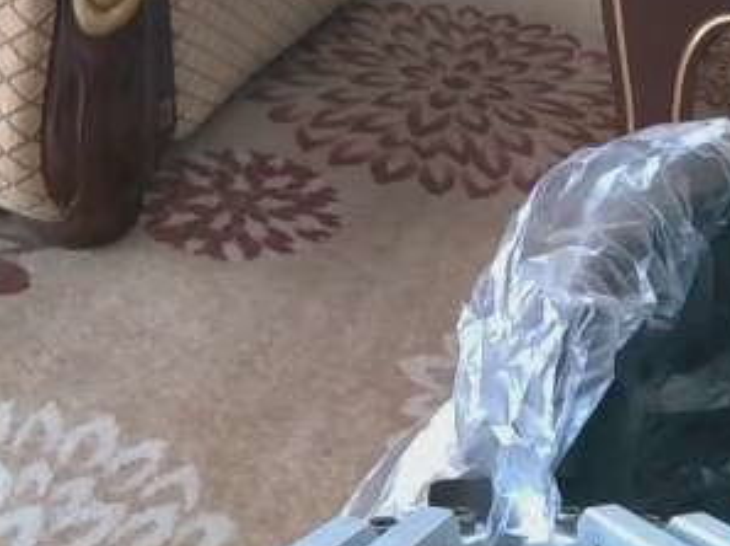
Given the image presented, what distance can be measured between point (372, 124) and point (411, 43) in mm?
265

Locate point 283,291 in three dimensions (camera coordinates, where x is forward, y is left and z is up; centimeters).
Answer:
(95.7, 7.8, -1.8)

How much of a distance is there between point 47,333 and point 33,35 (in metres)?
0.256

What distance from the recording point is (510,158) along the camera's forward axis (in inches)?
47.23

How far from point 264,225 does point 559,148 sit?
41.7cm

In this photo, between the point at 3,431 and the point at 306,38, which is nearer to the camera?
the point at 3,431

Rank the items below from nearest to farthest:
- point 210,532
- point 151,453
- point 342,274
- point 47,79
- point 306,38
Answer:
point 210,532 → point 151,453 → point 47,79 → point 342,274 → point 306,38

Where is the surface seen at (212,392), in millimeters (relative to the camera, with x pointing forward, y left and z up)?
(838, 128, -102)

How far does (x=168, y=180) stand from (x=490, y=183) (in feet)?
1.216

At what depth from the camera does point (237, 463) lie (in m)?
0.777

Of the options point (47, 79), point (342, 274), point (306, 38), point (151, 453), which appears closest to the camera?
point (151, 453)

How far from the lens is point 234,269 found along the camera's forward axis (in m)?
0.980

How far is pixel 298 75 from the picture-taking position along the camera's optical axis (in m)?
1.332

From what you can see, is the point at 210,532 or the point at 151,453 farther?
the point at 151,453

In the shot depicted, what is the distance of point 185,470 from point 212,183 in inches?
16.52

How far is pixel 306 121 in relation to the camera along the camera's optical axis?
1229mm

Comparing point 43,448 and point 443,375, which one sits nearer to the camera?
point 43,448

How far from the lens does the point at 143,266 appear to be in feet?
3.178

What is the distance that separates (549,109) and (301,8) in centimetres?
36.0

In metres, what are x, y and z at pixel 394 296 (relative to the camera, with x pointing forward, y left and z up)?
(0.963, -0.030, -0.023)

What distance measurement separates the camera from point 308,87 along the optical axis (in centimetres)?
131.0

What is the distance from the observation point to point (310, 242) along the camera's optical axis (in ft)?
3.365

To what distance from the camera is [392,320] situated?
0.931 metres
